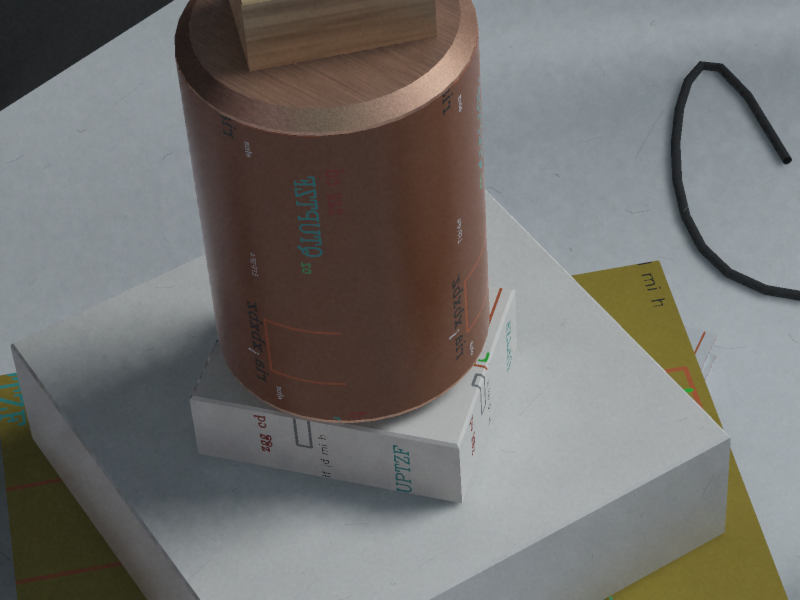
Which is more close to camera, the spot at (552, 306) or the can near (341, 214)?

the can near (341, 214)

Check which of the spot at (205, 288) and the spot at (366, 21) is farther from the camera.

the spot at (205, 288)

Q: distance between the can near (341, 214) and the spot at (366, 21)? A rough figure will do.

0.05 m

